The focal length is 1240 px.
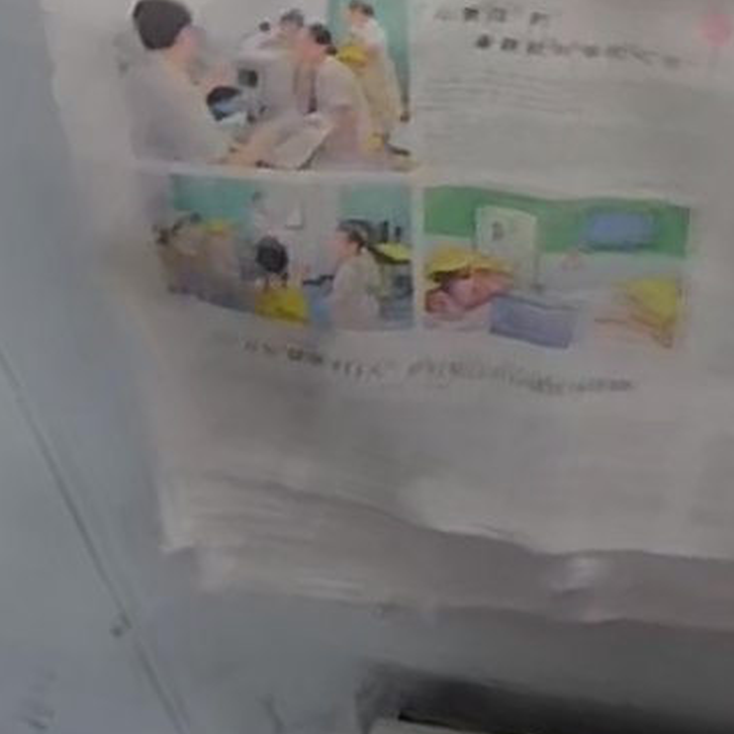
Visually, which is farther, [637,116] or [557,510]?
[557,510]

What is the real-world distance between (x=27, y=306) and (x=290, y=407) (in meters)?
0.188

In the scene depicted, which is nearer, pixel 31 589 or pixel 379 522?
pixel 379 522

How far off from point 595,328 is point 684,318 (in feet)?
0.119

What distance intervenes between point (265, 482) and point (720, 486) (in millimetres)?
220

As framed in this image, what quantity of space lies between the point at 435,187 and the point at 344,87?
5.3 centimetres

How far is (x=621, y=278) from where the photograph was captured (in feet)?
1.587

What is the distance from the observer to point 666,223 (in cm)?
46.3

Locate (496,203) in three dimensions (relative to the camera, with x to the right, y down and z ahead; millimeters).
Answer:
(50, -64, 477)

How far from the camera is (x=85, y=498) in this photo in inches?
32.35

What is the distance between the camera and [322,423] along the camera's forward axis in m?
0.587

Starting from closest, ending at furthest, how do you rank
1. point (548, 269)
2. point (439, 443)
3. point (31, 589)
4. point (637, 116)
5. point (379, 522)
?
point (637, 116)
point (548, 269)
point (439, 443)
point (379, 522)
point (31, 589)

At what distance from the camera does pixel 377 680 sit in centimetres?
89.8

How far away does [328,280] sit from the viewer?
50.8 cm

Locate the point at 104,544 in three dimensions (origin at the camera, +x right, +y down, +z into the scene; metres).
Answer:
(-0.172, 0.116, 0.859)

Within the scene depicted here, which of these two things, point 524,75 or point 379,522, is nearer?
point 524,75

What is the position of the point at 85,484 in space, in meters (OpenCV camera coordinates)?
(-0.175, 0.072, 0.810)

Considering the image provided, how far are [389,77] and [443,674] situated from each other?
54.8cm

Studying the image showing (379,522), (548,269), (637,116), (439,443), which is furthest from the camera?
(379,522)

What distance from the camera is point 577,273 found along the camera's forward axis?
486mm

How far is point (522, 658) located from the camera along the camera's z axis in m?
0.880

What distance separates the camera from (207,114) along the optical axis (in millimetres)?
472

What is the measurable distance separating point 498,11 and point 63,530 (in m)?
0.549
